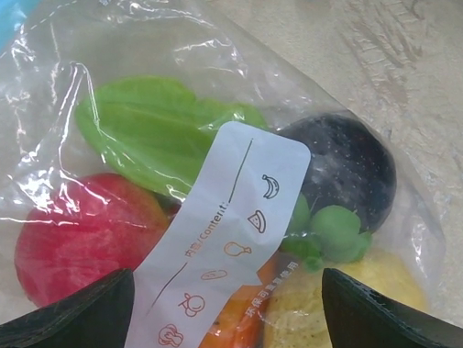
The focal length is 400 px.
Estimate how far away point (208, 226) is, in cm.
14.7
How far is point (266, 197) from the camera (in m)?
0.153
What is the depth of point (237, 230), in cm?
14.8
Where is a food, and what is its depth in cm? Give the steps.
Pixel: (90, 235)
Opposite edges: (15, 260), (157, 202)
Apparent size = √((157 - 15)² + (260 - 202)²) = 153 px
Real size ≈ 7.0 cm
Depth = focal length · real size / apparent size = 400 · 7.0 / 153 = 18.3 cm
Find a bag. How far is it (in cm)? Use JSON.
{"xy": [98, 139], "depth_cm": 18.4}
